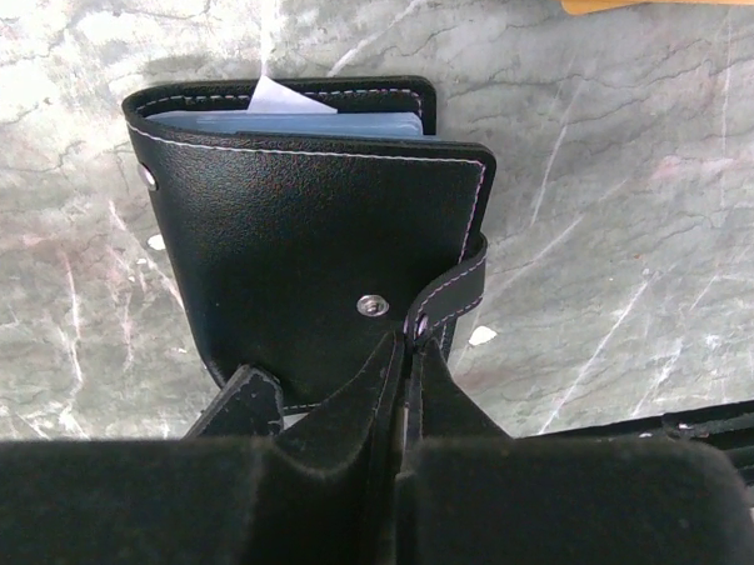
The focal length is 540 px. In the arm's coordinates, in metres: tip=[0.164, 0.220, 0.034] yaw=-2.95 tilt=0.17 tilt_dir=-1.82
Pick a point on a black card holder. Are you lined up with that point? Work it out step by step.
Black card holder: at (313, 223)
Going straight down, the gripper lands at: (408, 312)
Offset right in the image ≈ -0.023 m
Offset up in the image ≈ 0.035 m
Image right, in the arm's axes = (cos(yaw), sin(yaw)) = (cos(-2.95), sin(-2.95)) = (-0.982, -0.190)
Image up, in the arm's axes = (-sin(yaw), cos(yaw)) = (0.190, -0.982)
Move = offset right * image right + offset up * image up = -0.023 * (-0.982, -0.190) + 0.035 * (0.190, -0.982) = (0.029, -0.030) m
New position = tip + move = (0.164, 0.220) + (0.029, -0.030) = (0.193, 0.190) m
Length of the move = sqrt(0.029^2 + (-0.030)^2) = 0.042 m
Lined up (within 0.02 m)? 0.042 >= 0.02, so no
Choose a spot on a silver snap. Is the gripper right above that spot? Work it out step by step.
Silver snap: at (371, 304)
Going straight down, the gripper lands at: (408, 312)
Offset right in the image ≈ -0.010 m
Offset up in the image ≈ 0.004 m
Image right, in the arm's axes = (cos(yaw), sin(yaw)) = (cos(-2.95), sin(-2.95)) = (-0.982, -0.190)
Image up, in the arm's axes = (-sin(yaw), cos(yaw)) = (0.190, -0.982)
Move = offset right * image right + offset up * image up = -0.010 * (-0.982, -0.190) + 0.004 * (0.190, -0.982) = (0.011, -0.002) m
New position = tip + move = (0.164, 0.220) + (0.011, -0.002) = (0.175, 0.218) m
Length of the move = sqrt(0.011^2 + (-0.002)^2) = 0.011 m
Lined up (within 0.02 m)? 0.011 < 0.02, so yes
